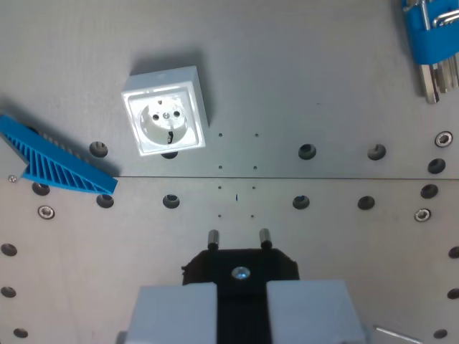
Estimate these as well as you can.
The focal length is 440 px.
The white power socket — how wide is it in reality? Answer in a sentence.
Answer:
The true width of the white power socket is 6.4 cm.
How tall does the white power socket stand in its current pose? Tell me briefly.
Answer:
The white power socket stands 5.3 cm high.
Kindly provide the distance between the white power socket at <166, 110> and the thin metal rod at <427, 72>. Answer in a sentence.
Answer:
A string stretched from the white power socket at <166, 110> to the thin metal rod at <427, 72> would measure 23.5 cm.
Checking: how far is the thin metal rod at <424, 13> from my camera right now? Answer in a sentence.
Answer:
Looking through the camera, the thin metal rod at <424, 13> is about 36.2 cm away.
